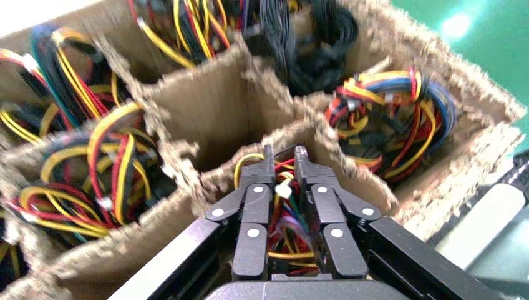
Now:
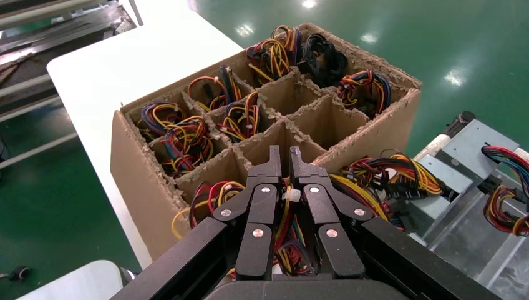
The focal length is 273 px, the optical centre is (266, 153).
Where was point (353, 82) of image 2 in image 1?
[369, 98]
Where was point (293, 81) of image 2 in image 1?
[237, 71]
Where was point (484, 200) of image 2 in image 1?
out of view
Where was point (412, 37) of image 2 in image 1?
out of view
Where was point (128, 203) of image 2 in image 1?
out of view
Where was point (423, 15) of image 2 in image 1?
out of view
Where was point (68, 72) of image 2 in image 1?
out of view
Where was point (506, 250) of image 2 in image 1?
out of view
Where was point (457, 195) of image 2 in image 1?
out of view
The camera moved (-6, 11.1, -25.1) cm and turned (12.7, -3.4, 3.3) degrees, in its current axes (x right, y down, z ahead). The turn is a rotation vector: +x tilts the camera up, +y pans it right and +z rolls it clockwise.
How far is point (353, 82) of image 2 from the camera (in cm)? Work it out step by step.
Same point in image 1: (369, 98)
Lens distortion: small
With the camera's turn undone = (369, 98) rotated by (-12.7, 3.4, -3.3) degrees = (384, 152)
Shift in y = 152 - 82 = 70 px
Pixels from centre = 152 - 153 = -1 px
Depth = (focal length * move down - pixels from centre * move ahead) / shift = (273 * 11.1 - (-1) * (-25.1)) / 70 = (3030.3 - 25.1) / 70 = 3005.2 / 70 = 42.9 cm
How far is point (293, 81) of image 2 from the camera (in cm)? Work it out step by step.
Same point in image 1: (237, 71)
Lens distortion: small
With the camera's turn undone = (237, 71) rotated by (-12.7, 3.4, -3.3) degrees = (251, 135)
Shift in y = 135 - 81 = 54 px
Pixels from centre = 135 - 153 = -18 px
Depth = (focal length * move down - pixels from centre * move ahead) / shift = (273 * 11.1 - (-18) * (-25.1)) / 54 = (3030.3 - 451.8) / 54 = 2578.5 / 54 = 47.8 cm
